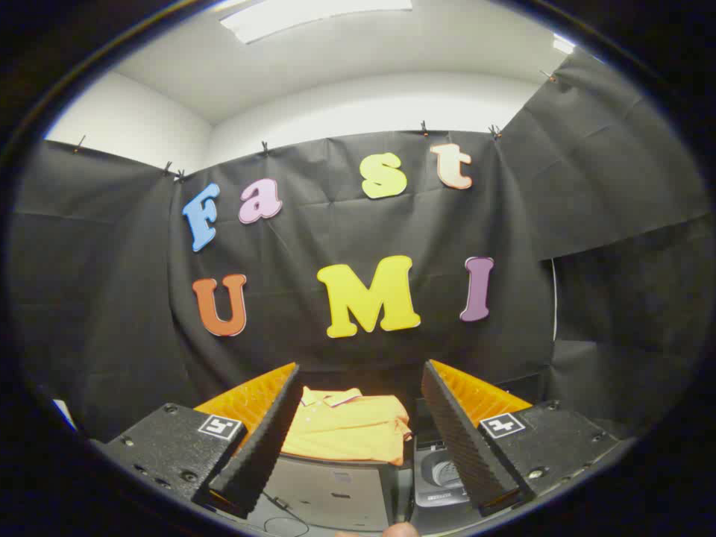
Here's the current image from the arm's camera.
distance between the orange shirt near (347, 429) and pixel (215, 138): 190 cm
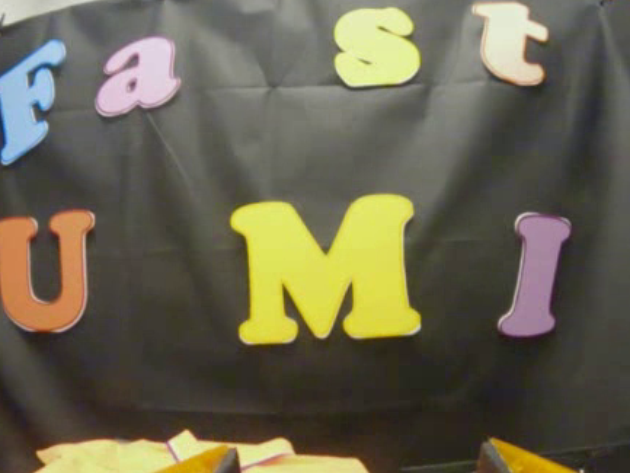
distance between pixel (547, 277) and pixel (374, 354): 38 cm
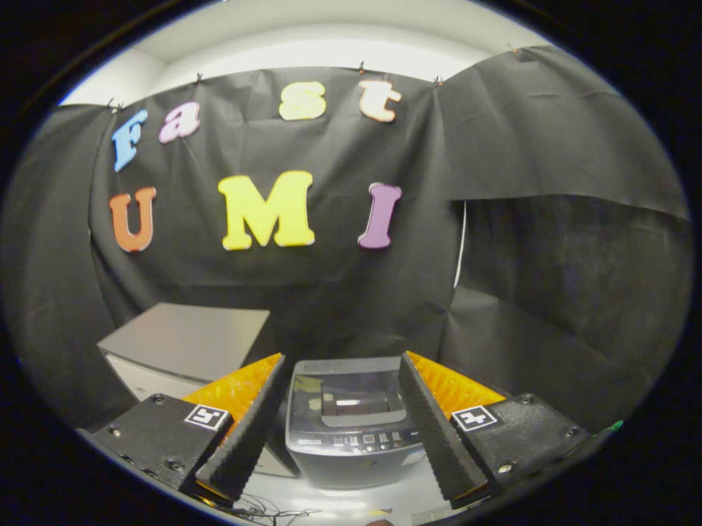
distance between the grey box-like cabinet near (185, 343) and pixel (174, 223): 62 cm
